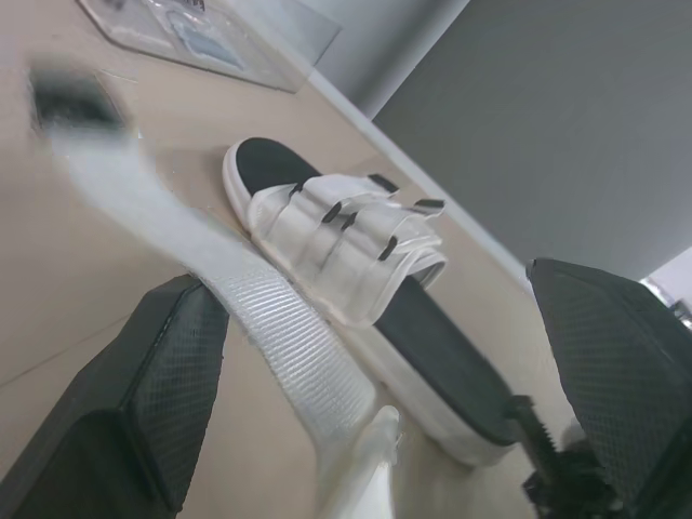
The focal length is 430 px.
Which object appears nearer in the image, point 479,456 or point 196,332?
point 196,332

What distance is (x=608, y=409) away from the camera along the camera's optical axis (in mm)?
70

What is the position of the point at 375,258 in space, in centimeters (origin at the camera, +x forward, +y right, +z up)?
(23.8, 1.5, -0.1)

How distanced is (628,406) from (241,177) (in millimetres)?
252

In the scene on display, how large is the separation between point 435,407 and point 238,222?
0.544ft

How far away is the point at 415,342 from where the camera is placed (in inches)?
10.01

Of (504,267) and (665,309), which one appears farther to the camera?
(504,267)

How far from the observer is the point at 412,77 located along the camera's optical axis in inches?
34.68

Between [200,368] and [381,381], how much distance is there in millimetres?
181

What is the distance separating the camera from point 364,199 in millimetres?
270

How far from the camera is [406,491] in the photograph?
0.213m

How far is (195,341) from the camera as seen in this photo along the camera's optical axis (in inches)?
3.00

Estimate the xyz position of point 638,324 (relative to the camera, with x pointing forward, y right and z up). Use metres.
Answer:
(0.065, 0.045, -0.011)

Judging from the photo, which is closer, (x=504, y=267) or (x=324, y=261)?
(x=324, y=261)

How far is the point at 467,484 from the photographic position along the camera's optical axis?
245 millimetres

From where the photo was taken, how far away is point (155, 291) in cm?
7.9

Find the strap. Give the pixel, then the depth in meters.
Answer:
(233, 308), 0.091 meters

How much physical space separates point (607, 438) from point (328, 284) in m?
0.178
